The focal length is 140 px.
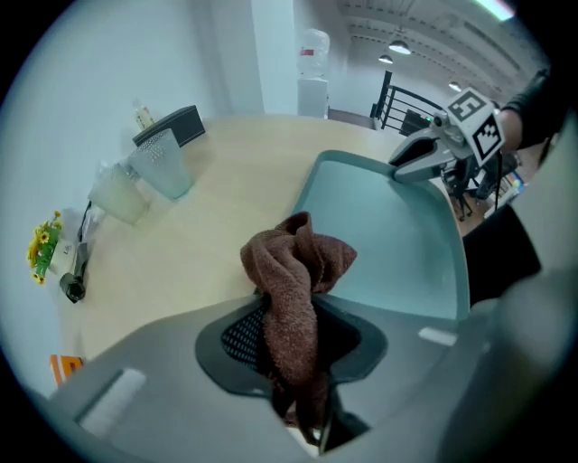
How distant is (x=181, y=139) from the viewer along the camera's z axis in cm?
31.0

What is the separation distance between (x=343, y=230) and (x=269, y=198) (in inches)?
4.08

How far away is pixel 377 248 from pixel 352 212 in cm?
5.3

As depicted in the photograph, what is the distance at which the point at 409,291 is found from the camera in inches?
4.26

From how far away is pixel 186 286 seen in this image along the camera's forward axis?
4.82 inches

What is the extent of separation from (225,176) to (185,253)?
14.1 centimetres

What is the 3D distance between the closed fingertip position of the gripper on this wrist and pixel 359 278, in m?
0.064

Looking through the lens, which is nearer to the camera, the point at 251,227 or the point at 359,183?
the point at 251,227

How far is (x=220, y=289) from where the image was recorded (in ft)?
0.400

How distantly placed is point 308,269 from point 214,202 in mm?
164

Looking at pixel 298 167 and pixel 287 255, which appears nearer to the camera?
pixel 287 255

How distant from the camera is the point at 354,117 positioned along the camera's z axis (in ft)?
9.664

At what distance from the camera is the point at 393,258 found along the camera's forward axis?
0.129 m

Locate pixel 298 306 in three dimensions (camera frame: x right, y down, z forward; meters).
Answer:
(0.006, 0.048, 0.078)

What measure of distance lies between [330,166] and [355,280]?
7.11 inches

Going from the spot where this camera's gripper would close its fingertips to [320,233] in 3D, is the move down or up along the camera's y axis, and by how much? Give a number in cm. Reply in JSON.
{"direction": "up", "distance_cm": 4.9}

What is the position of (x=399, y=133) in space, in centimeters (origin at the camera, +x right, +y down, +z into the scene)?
(268.8, -232.5, 232.5)

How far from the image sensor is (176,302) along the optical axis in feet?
0.370

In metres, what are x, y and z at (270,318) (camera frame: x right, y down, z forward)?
(-0.012, 0.061, 0.083)

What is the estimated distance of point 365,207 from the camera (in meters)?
0.166

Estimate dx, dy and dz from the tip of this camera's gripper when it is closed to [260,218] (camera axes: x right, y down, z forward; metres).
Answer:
(-0.042, -0.067, 0.055)

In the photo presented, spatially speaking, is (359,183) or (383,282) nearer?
(383,282)

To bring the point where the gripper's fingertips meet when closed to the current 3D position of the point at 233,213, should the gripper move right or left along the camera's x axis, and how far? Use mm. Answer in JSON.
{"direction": "left", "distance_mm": 80}

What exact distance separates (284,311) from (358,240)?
11.1 centimetres

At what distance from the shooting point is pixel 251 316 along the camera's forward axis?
7.6 cm

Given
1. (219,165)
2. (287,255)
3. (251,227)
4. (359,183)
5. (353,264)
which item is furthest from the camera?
(219,165)

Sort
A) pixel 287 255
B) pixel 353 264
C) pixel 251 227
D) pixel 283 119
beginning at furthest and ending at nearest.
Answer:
pixel 283 119 > pixel 251 227 > pixel 353 264 > pixel 287 255
